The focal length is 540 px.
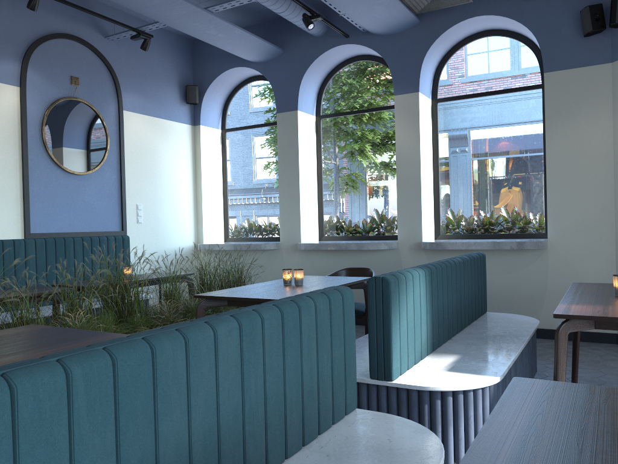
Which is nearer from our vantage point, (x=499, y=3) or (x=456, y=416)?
(x=456, y=416)

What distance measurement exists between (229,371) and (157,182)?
234 inches

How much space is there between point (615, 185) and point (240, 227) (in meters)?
4.85

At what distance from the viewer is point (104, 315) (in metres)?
4.01

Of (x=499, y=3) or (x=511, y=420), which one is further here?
(x=499, y=3)

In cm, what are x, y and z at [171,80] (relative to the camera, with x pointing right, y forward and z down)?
(-187, 727, -206)

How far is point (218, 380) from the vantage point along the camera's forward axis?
4.67 ft

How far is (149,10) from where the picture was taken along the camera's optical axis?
5.31 m

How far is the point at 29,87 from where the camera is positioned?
550 cm

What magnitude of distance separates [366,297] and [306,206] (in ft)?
8.71

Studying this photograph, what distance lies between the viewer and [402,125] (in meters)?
6.13

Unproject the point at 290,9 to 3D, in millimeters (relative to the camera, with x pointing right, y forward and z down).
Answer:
(-201, 5848, -2430)

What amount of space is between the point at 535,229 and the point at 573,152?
39.2 inches

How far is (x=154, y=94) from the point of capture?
6995 mm

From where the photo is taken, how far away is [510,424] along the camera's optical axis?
1.17 m

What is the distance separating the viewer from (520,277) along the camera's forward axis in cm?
554

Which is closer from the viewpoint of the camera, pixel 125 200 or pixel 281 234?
pixel 125 200

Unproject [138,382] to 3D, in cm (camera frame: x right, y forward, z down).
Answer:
(-38, 118, 33)

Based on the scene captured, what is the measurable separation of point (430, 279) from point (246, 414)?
1789 mm

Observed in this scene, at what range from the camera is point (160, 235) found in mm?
7055

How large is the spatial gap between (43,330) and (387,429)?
5.28 ft

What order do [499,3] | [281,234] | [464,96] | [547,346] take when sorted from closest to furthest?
[547,346]
[499,3]
[464,96]
[281,234]

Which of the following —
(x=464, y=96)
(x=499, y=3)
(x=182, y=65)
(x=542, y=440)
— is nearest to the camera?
(x=542, y=440)
